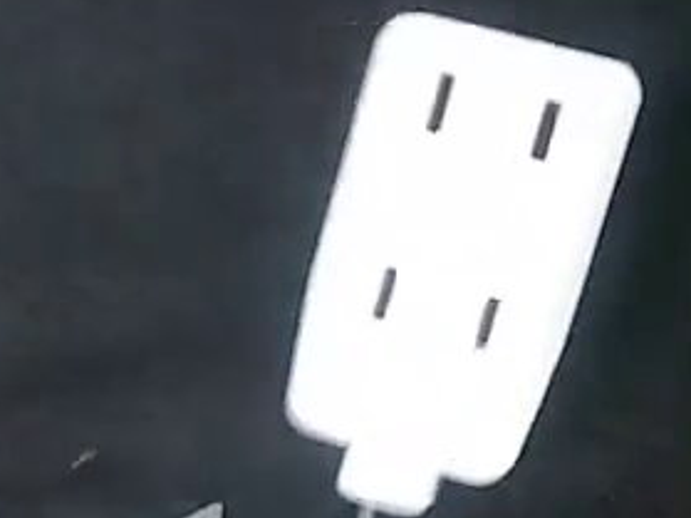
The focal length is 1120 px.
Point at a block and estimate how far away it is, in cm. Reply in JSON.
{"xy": [461, 259], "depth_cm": 12.9}
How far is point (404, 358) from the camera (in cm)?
13.2
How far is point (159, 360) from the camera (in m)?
0.159
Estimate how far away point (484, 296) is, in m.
0.129
